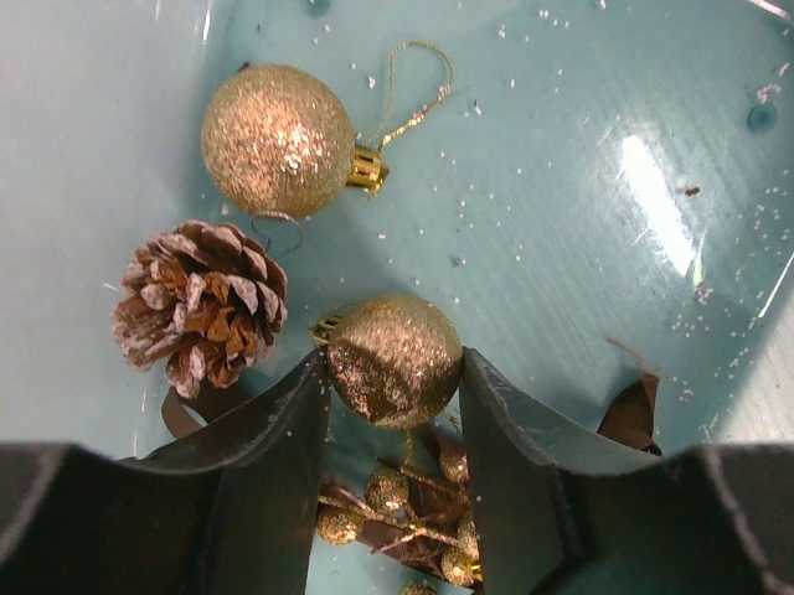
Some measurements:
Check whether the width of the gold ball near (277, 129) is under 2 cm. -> No.
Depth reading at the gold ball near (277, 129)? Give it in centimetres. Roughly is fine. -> 11
